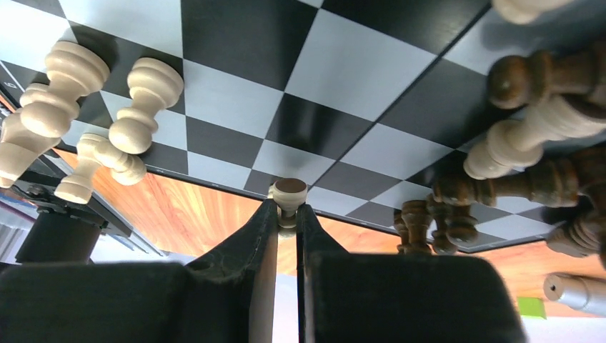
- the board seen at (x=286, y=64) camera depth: 0.086 metres
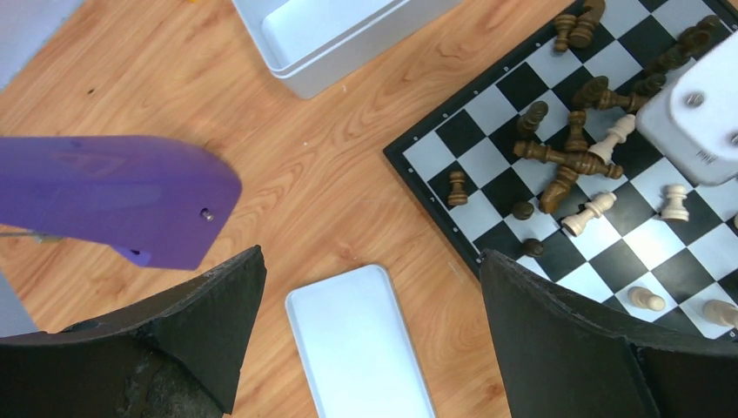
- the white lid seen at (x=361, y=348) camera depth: 0.341 metres
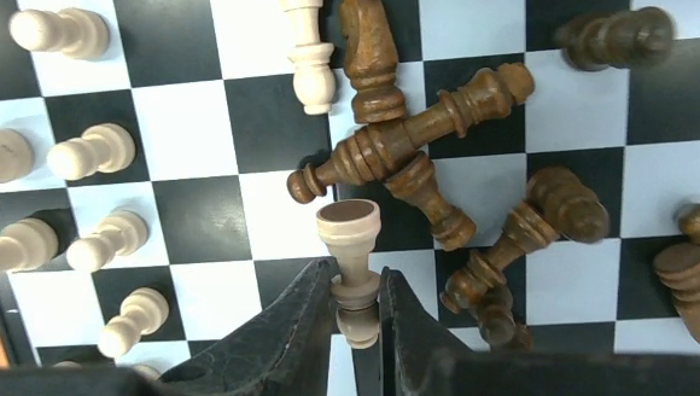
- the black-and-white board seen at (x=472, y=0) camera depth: 0.156 metres
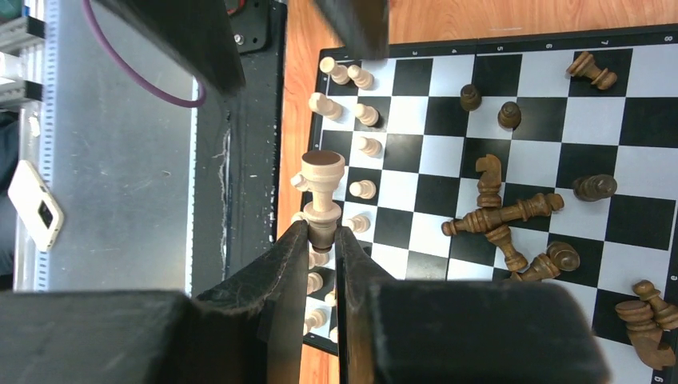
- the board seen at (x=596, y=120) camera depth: 0.228 metres
